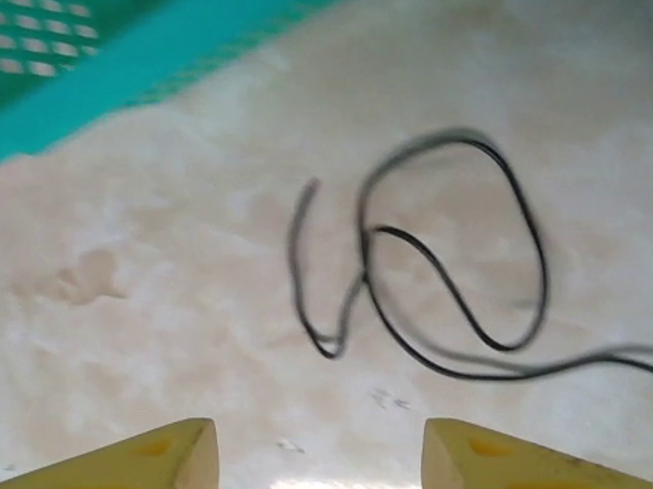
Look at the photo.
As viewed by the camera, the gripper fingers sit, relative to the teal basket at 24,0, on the right.
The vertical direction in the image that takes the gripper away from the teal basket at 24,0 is down.
